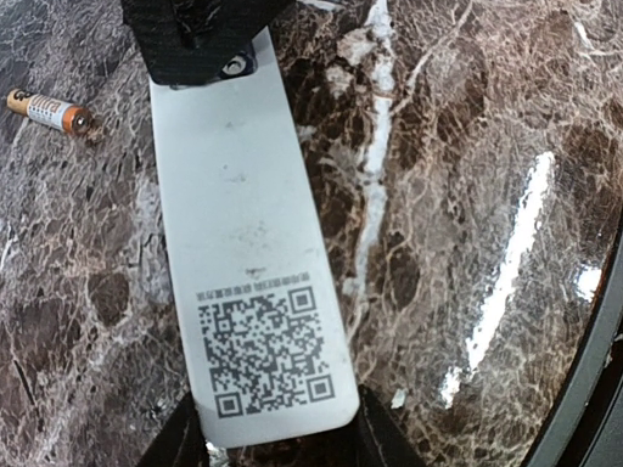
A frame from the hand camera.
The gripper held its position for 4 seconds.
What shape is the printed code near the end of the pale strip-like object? Square
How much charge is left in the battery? The photo can't show how much charge the battery has left.
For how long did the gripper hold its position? It held its position for 4 seconds.
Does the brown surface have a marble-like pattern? Yes, it does.
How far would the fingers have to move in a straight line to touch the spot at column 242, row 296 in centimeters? 3.2
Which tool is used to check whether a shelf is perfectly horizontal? A spirit level is used to check that a shelf is horizontal.
